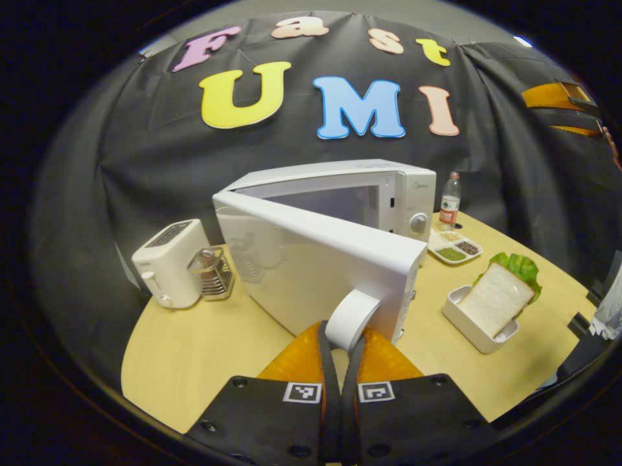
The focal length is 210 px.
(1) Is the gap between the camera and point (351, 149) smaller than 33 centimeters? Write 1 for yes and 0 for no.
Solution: 0
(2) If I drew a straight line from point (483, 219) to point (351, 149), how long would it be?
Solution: The actual distance between point (483, 219) and point (351, 149) is close to 82.2 centimeters.
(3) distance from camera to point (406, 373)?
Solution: The camera is separated from point (406, 373) by 6.9 centimeters.
